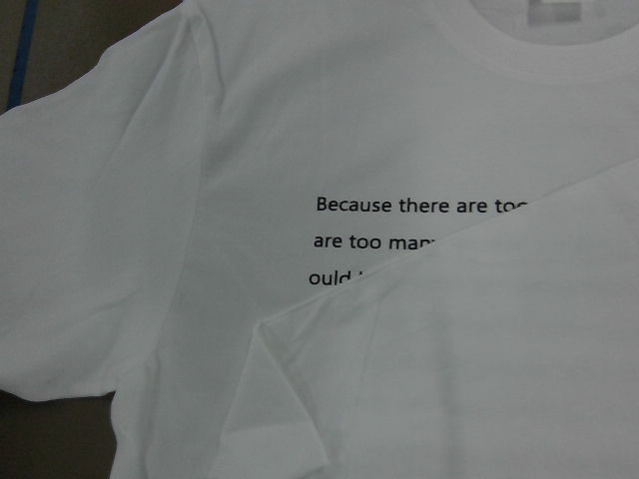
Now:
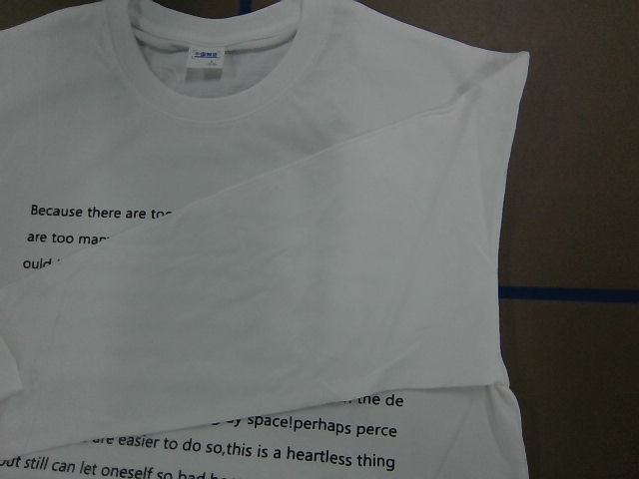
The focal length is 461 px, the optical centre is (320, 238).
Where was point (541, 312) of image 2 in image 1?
out of view
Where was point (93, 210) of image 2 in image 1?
[407, 202]
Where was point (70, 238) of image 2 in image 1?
[376, 241]
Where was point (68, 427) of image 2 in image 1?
out of view
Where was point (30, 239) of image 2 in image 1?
[318, 243]
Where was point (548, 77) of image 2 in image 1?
out of view
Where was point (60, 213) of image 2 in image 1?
[359, 207]
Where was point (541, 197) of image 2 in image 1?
out of view
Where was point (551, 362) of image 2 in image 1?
out of view
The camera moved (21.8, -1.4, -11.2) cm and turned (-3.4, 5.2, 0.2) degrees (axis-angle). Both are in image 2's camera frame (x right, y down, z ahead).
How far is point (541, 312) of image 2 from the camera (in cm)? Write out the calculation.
Match in image 1: out of view, so can't triangulate
Depth by eye ≈ 35.9 cm
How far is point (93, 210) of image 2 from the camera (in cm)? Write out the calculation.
Match in image 1: (407, 202)
Lens distortion: small
Without the rotation = (407, 202) rotated by (3.4, -5.2, -0.2) degrees = (365, 175)
Shift in x = 365 - 93 = 272 px
Pixels from centre = 365 - 320 = 45 px
Depth = (focal length · move right - pixels from centre · move ahead) / shift = (461 · 21.8 - 45 · (-11.2)) / 272 = (10049.8 - (-504)) / 272 = 10553.8 / 272 = 38.8 cm
